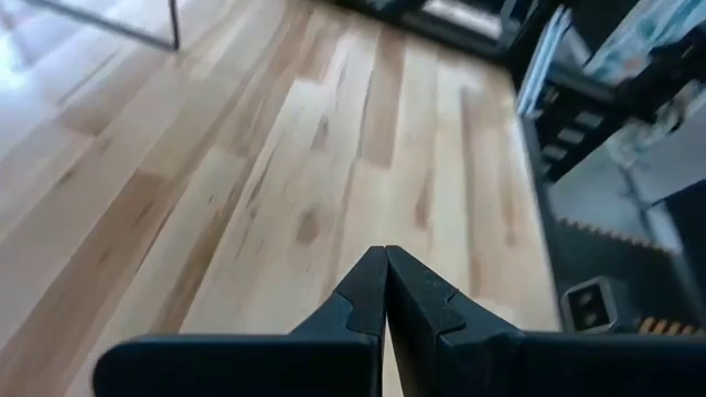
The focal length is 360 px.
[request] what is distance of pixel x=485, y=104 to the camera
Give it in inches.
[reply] about 20.5 in
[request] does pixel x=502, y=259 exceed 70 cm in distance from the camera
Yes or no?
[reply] no
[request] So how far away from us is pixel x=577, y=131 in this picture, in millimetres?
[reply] about 650 mm
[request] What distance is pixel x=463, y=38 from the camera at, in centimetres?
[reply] about 58.2 cm
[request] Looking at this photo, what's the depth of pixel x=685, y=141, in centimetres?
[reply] about 220.3 cm
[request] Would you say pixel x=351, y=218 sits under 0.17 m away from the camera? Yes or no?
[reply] no
